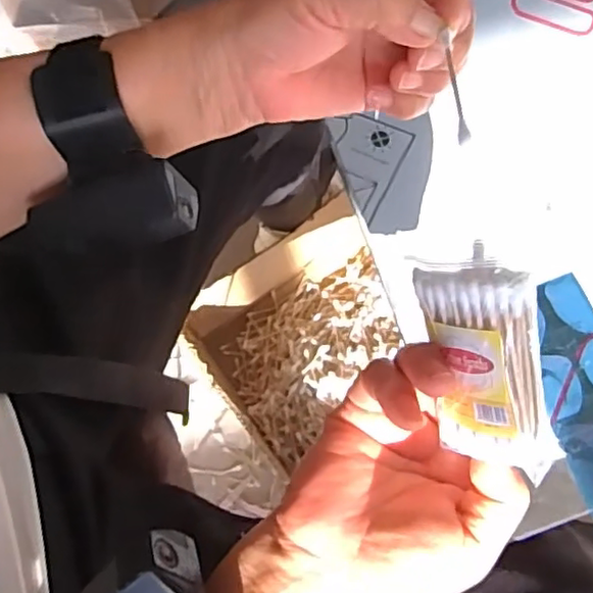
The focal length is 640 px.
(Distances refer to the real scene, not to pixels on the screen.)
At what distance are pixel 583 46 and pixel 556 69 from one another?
3.1 centimetres

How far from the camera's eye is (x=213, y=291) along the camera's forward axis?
0.811m

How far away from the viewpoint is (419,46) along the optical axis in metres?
0.258

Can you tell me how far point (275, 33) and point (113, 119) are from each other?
83 millimetres

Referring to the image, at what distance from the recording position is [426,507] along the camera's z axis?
25.5cm

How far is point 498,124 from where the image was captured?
1.546 feet

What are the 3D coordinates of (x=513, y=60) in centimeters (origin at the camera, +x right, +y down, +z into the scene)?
(17.1, -18.6, 48.0)

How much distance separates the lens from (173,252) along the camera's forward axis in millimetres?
448

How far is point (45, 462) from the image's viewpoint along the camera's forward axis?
327mm

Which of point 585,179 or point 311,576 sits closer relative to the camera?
point 311,576

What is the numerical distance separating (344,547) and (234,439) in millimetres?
645

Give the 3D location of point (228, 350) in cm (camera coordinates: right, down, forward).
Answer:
(-9.1, 7.3, 89.4)

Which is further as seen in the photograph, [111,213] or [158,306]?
[158,306]

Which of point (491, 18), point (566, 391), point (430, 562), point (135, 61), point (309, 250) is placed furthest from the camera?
point (309, 250)

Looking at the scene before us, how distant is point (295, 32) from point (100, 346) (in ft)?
0.726

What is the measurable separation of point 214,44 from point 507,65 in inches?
11.57

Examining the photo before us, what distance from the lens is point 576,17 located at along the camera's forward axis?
48.3cm

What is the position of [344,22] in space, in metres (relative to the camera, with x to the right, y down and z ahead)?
(0.020, -0.111, 0.255)

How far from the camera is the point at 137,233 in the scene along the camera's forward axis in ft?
0.959

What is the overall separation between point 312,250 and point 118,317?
0.512 meters

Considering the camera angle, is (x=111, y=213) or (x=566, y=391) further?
(x=566, y=391)

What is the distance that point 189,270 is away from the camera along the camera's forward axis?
0.471 metres

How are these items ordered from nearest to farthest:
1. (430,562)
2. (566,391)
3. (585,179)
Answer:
1. (430,562)
2. (566,391)
3. (585,179)
